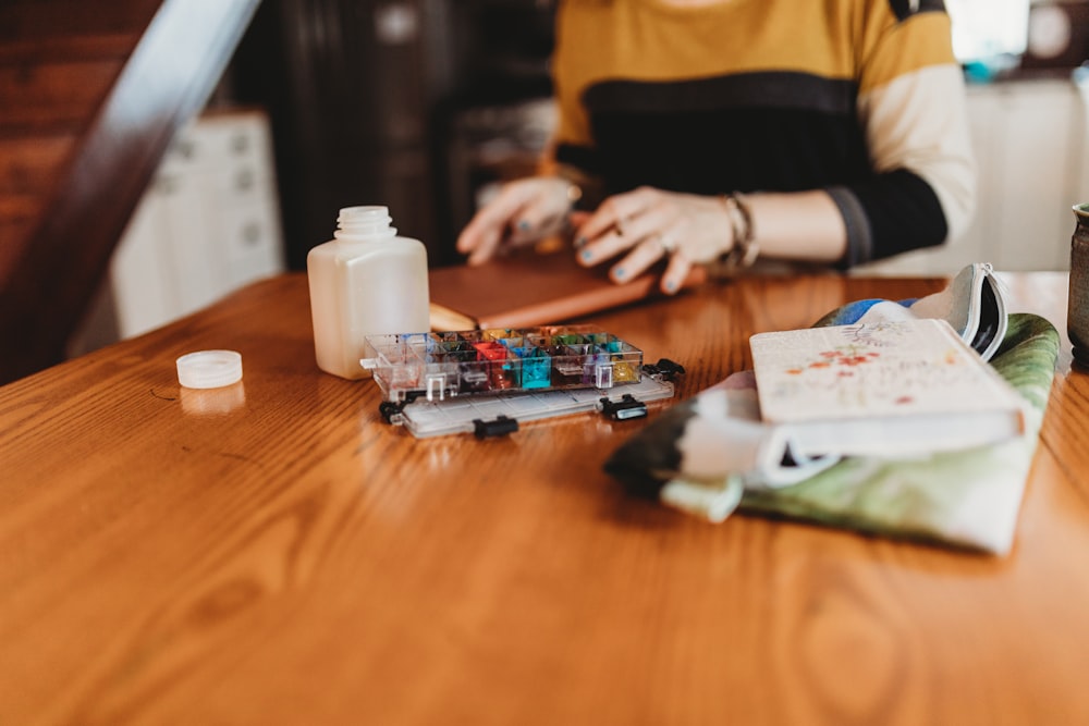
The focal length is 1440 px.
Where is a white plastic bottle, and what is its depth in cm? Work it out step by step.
Location: (365, 288)
Opposite edges: (341, 376), (387, 208)
Apparent size = sqrt((387 - 341)**2 + (376 - 208)**2) = 174 px
True size ~ 8.9 cm
Depth = focal length * true size / apparent size = 1440 * 8.9 / 174 = 73.7 cm
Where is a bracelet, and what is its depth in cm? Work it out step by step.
Location: (741, 234)
Opposite edges: (735, 192), (743, 269)
Apparent size = sqrt((743 - 735)**2 + (269 - 192)**2) = 77 px
True size ~ 5.2 cm
Depth = focal length * true size / apparent size = 1440 * 5.2 / 77 = 97.2 cm
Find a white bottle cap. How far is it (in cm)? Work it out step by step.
Location: (209, 369)
Opposite edges: (178, 372), (241, 366)
Apparent size = sqrt((241 - 178)**2 + (372 - 366)**2) = 63 px
True size ~ 3.3 cm
Depth = focal length * true size / apparent size = 1440 * 3.3 / 63 = 75.4 cm
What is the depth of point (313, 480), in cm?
62.0
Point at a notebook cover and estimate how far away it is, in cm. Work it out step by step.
Location: (533, 292)
Opposite edges: (432, 298), (705, 279)
Apparent size = sqrt((705 - 432)**2 + (298 - 279)**2) = 274 px
True size ~ 16.8 cm
Depth = focal length * true size / apparent size = 1440 * 16.8 / 274 = 88.3 cm
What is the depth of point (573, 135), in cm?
125.2
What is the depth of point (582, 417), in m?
0.673
